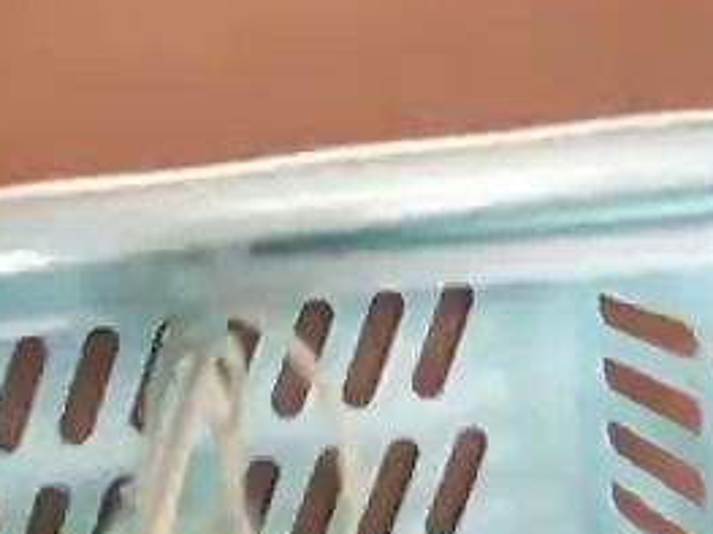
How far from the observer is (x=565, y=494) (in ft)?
1.126

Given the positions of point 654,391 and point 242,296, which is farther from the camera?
point 654,391

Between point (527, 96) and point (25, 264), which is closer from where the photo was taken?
point (25, 264)

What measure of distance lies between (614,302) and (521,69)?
0.241 feet

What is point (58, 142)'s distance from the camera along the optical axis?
0.300 meters

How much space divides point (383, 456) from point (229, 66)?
0.130 m

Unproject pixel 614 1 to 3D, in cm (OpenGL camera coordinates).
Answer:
(7.5, 7.8, -32.0)

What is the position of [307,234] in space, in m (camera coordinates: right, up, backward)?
(-0.007, 0.004, -0.140)

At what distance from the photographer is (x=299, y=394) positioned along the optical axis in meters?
0.326

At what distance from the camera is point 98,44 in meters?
0.298

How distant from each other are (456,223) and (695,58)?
0.210m

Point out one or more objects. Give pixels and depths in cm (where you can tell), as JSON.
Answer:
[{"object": "blue basket", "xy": [500, 201], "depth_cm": 14.3}, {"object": "thin white cord", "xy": [180, 413]}]

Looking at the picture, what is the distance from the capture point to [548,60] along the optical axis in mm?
319

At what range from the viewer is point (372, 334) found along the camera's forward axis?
327 mm

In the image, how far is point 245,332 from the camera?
0.320m

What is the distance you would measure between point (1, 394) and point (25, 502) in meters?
0.035

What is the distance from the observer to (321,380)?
325 millimetres

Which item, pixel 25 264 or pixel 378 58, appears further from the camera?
pixel 378 58
